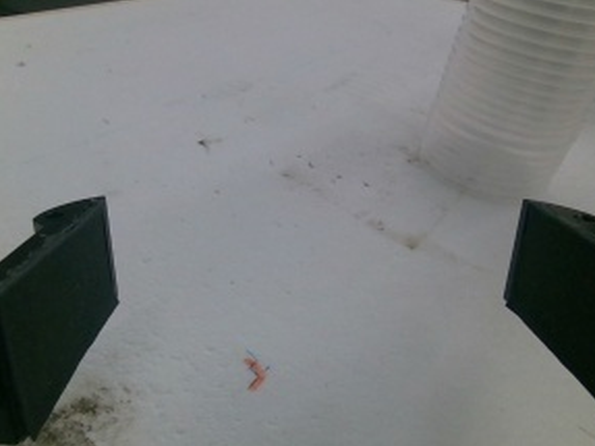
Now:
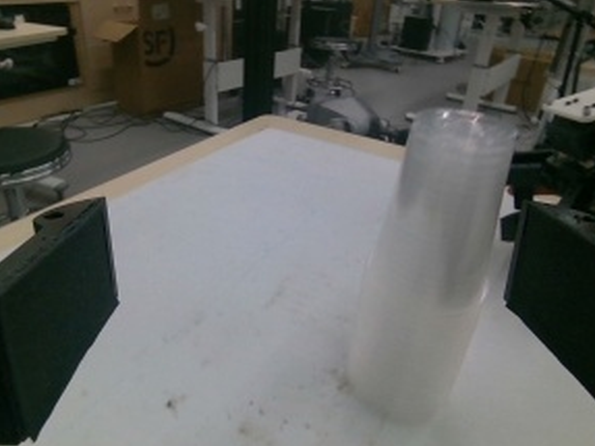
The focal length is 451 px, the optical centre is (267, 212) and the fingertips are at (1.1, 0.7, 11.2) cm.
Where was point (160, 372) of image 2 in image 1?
[195, 119]
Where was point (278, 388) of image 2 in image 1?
[334, 150]
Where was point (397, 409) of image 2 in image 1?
[478, 188]
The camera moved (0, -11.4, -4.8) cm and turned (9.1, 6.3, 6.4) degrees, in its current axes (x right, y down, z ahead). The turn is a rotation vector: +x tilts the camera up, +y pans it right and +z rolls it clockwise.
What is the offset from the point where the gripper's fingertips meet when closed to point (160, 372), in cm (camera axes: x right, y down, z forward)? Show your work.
In image 1: (195, 119)
Lens distortion: small
With the camera's turn undone = (195, 119) rotated by (-9.1, -6.3, -6.4) degrees = (139, 202)
Parallax in y = 202 - 372 = -170 px
Pixels from centre = 202 - 212 = -10 px
Depth = (focal length * move down - pixels from centre * move ahead) / parallax = (451 * (-11.4) - (-10) * (-4.8)) / (-170) = (-5141.4 - 48) / (-170) = -5189.4 / (-170) = 30.5 cm
Right of the camera = (x - centre x) * depth / focal length = (160 - 267) * 30.5 / 451 = -7.2 cm
Down from the camera = (y - centre y) * depth / focal length = (372 - 212) * 30.5 / 451 = 10.8 cm
Offset = (right, down, depth) - fingertips = (-7.2, 10.8, 30.5) - (1.1, 0.7, 11.2) = (-8.3, 10.1, 19.3) cm
Is that point where the fingertips would close? no
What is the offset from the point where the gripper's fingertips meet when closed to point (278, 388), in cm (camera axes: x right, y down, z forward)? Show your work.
In image 1: (334, 150)
Lens distortion: small
With the camera's turn undone = (334, 150) rotated by (-9.1, -6.3, -6.4) degrees = (280, 218)
Parallax in y = 218 - 388 = -170 px
Pixels from centre = 218 - 212 = 6 px
Depth = (focal length * move down - pixels from centre * move ahead) / parallax = (451 * (-11.4) - 6 * (-4.8)) / (-170) = (-5141.4 - (-28.8)) / (-170) = -5112.6 / (-170) = 30.1 cm
Right of the camera: about 0.8 cm
Down from the camera: about 11.9 cm
Offset = (right, down, depth) - fingertips = (0.8, 11.9, 30.1) - (1.1, 0.7, 11.2) = (-0.3, 11.2, 18.9) cm
Is that point where the fingertips would close? no
